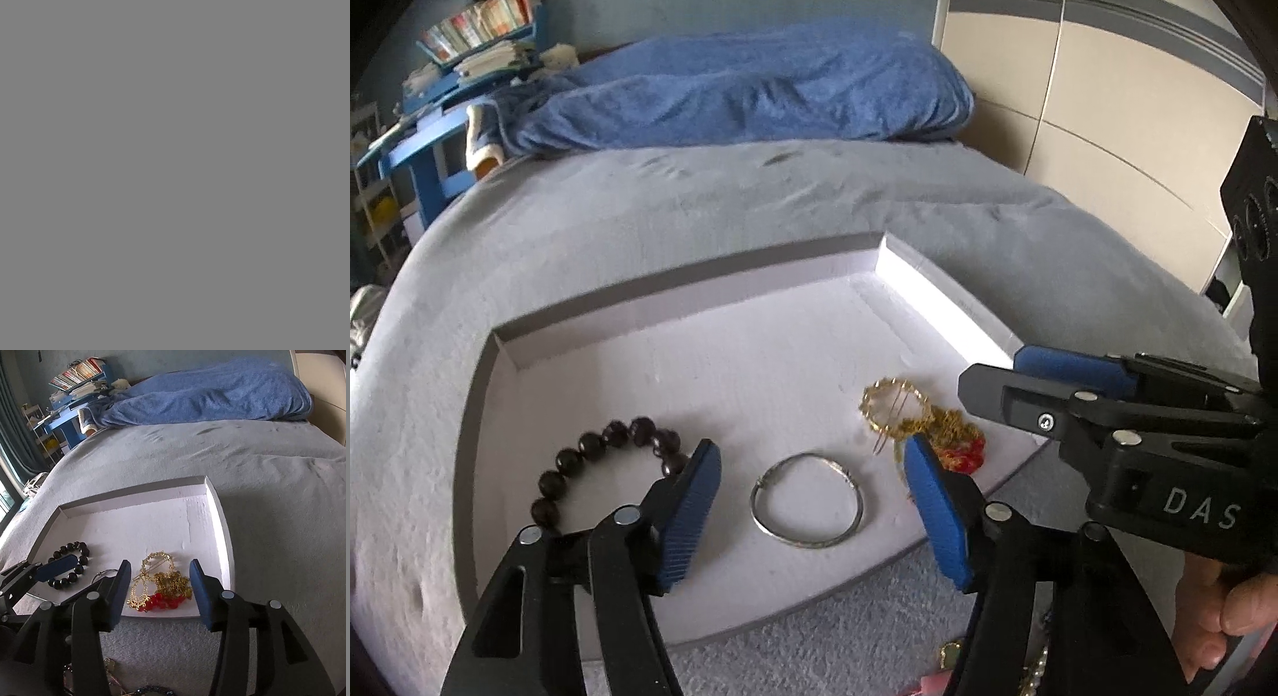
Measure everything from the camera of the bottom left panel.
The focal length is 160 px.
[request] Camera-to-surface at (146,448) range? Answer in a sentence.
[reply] The surface at (146,448) has a depth from the camera of 47.1 centimetres.
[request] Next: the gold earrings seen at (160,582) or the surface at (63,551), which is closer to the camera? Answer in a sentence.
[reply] Measured from the camera, the closer of the gold earrings seen at (160,582) and the surface at (63,551) is the gold earrings seen at (160,582).
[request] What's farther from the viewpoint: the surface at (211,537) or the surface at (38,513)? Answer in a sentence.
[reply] Of the two, the surface at (211,537) and the surface at (38,513), the farther is the surface at (38,513).
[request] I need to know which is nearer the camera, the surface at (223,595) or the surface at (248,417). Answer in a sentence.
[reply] The surface at (223,595) and the surface at (248,417) differ in depth, and the closer of them is the surface at (223,595).
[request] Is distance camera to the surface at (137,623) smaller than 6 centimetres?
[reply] no
